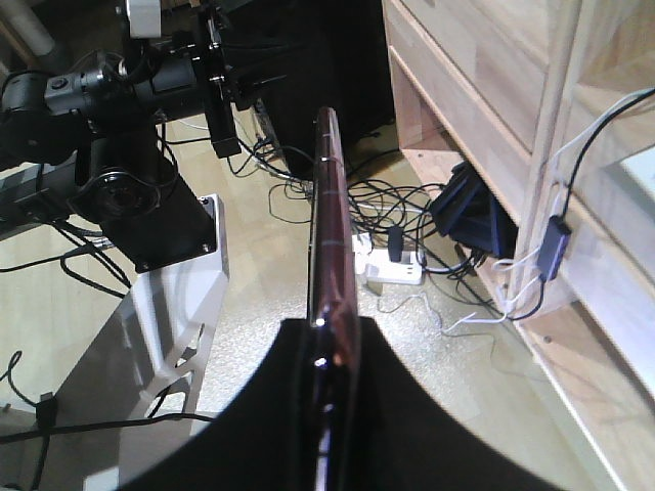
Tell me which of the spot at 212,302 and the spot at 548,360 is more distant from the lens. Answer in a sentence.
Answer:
Of the spot at 212,302 and the spot at 548,360, the one sitting further away is the spot at 548,360.
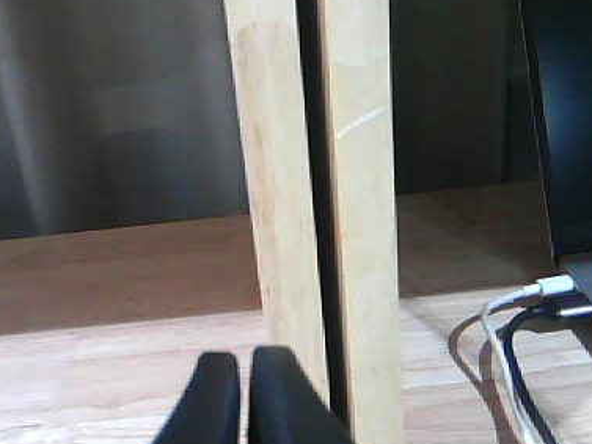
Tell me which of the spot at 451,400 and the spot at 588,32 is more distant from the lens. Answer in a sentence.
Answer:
Of the spot at 451,400 and the spot at 588,32, the one sitting further away is the spot at 588,32.
